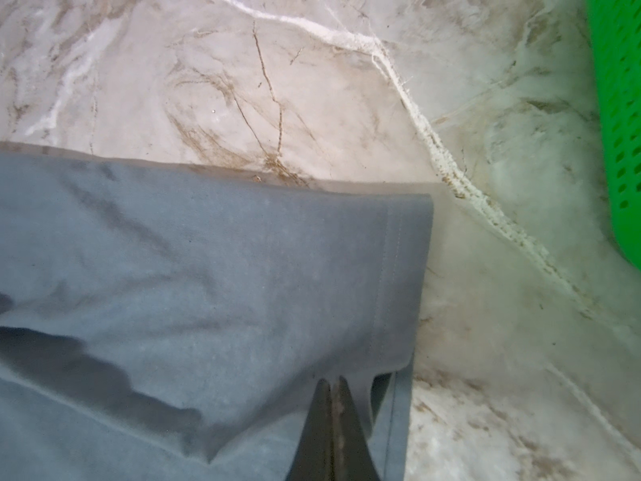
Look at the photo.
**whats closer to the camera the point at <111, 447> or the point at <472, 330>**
The point at <472, 330>

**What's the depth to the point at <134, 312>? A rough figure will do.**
About 16 centimeters

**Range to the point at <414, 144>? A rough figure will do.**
About 16 centimeters

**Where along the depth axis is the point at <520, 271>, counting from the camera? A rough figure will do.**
About 14 centimeters

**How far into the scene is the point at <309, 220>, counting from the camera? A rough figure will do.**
About 16 centimeters

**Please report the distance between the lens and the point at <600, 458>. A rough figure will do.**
About 12 centimeters

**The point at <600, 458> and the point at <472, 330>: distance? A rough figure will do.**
About 7 centimeters

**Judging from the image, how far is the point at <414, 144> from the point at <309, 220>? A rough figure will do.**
About 8 centimeters

